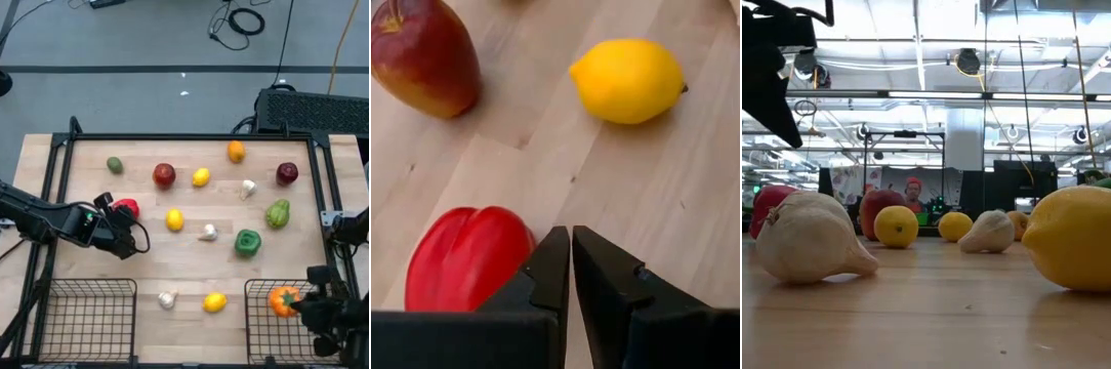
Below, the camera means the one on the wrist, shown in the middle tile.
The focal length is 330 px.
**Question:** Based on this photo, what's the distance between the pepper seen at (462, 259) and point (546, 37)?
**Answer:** ~20.6 cm

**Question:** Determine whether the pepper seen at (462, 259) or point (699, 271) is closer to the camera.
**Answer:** the pepper seen at (462, 259)

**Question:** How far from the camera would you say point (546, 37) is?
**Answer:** ~28.5 cm

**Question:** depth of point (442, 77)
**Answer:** ~22.8 cm

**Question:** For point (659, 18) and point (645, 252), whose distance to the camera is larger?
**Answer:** point (659, 18)

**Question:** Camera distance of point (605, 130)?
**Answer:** ~24.6 cm

